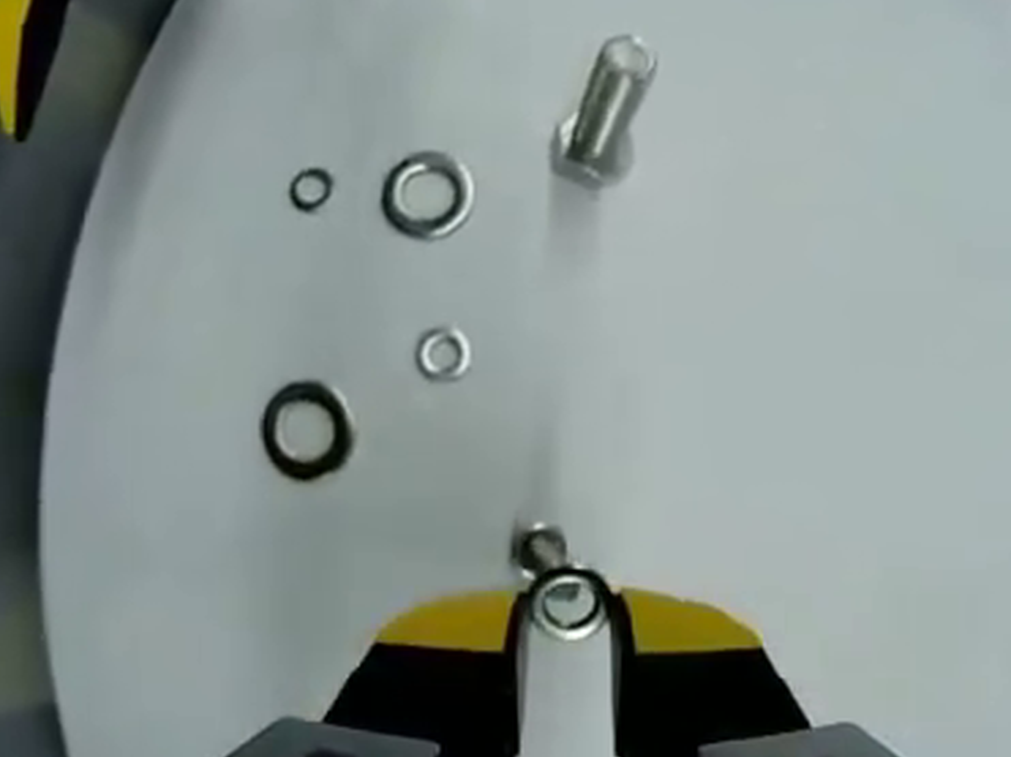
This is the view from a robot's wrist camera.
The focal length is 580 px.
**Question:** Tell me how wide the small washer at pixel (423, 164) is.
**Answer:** About 3.5 cm across.

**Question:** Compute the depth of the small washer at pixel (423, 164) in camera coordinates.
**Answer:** Approximately 21.4 cm.

